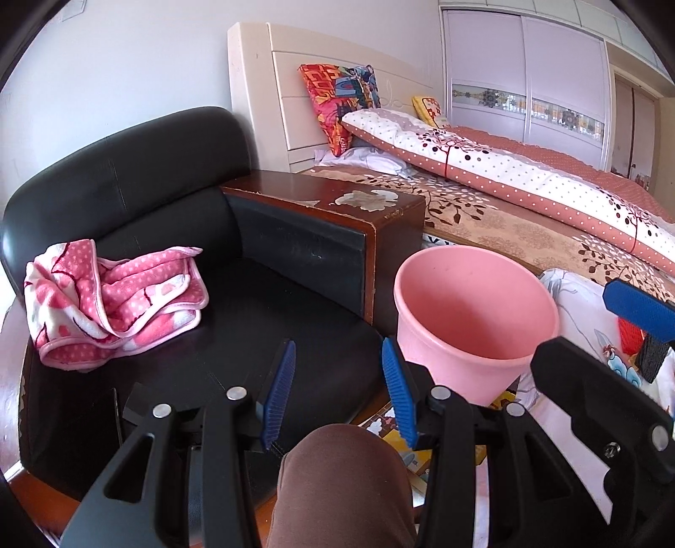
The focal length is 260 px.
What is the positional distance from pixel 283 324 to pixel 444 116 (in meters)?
1.754

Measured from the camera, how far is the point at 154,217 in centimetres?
50.2

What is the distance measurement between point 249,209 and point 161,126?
0.371 meters

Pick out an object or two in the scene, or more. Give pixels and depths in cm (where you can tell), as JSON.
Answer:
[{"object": "crumpled pink dotted fleece blanket", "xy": [110, 299]}, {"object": "dark wooden armrest", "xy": [338, 207], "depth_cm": 41.4}]

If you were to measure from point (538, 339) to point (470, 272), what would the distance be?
0.519 feet

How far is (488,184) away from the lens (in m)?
0.577

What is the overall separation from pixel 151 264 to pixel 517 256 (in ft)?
2.353

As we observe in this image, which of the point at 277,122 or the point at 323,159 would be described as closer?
the point at 277,122

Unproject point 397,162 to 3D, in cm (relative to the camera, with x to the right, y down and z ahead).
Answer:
(18.8, -36.8, 75.7)

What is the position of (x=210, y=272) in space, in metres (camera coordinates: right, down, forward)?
(-0.329, -0.014, 0.610)

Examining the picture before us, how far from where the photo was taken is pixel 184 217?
54.7cm

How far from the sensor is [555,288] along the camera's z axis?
331mm

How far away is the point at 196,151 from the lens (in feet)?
1.841

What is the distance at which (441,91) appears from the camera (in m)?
1.874

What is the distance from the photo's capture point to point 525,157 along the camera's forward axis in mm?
551

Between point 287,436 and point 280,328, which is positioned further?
point 280,328

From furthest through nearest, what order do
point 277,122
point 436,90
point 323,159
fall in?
point 436,90 → point 323,159 → point 277,122

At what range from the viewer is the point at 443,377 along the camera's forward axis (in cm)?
24.9
